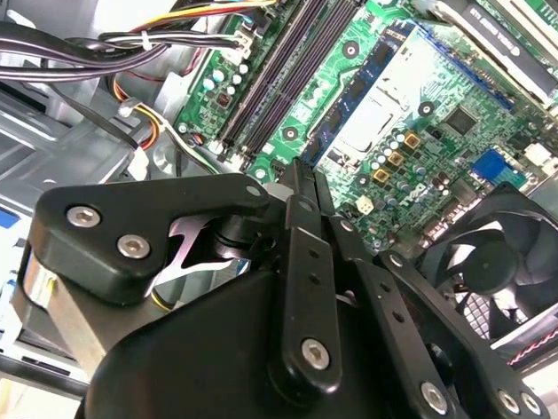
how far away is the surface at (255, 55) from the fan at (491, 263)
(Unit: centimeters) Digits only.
21.0
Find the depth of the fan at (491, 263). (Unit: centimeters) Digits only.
22.4
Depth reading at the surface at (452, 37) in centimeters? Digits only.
19.2
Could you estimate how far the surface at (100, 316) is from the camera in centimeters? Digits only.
6.9
